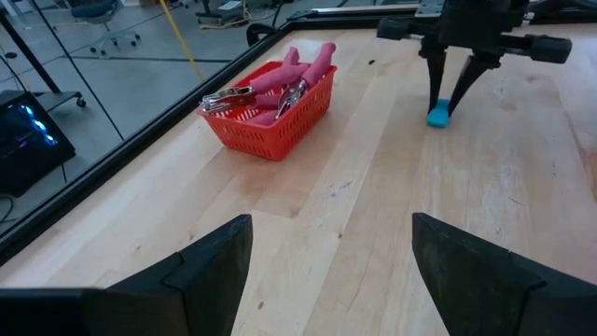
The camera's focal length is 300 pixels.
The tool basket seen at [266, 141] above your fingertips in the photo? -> Yes
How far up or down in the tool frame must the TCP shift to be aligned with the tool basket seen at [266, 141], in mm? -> down by 25
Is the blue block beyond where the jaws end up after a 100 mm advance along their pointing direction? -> Yes
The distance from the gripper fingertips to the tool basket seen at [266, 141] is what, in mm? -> 225
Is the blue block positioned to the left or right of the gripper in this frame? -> right
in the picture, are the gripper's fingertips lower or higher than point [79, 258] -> Higher
